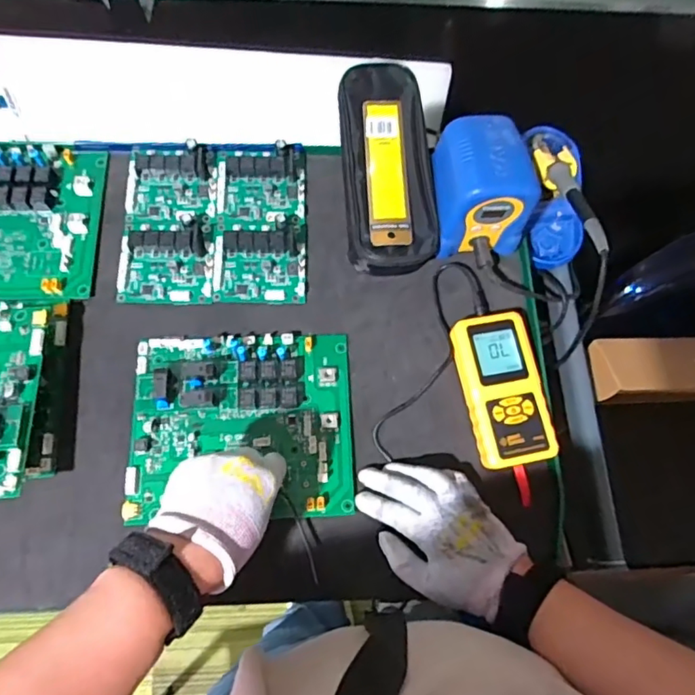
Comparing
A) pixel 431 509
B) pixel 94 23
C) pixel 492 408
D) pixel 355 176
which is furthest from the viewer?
pixel 94 23

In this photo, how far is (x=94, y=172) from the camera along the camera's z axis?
22.60 inches

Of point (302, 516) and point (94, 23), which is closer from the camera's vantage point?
point (302, 516)

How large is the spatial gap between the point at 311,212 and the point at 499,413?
29.4cm

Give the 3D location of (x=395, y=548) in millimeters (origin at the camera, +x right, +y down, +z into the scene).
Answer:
(41, 172, 460)

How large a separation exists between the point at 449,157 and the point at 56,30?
655mm

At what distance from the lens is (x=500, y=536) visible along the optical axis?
45.7 centimetres

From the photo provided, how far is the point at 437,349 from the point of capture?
0.535m

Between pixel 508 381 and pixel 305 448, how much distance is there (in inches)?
7.92

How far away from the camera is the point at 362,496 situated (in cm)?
48.5

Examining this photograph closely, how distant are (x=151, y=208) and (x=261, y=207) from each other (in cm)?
11.5

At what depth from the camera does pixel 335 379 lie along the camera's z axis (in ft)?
1.710

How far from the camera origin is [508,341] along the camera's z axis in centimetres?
51.8

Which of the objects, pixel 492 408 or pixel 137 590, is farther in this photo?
pixel 492 408

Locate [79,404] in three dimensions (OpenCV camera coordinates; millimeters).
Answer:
(-253, 53, 506)

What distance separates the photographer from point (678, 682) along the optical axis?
32.9 centimetres

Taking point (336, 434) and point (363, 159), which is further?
point (363, 159)

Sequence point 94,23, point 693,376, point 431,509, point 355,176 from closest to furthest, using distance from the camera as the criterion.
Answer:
point 431,509 → point 355,176 → point 693,376 → point 94,23

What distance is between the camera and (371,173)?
55.0cm

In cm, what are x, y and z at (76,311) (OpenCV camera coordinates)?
(-26.7, -3.5, 53.0)

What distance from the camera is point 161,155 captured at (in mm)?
575

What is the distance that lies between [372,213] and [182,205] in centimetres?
20.3

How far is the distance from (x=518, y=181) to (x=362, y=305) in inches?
7.43
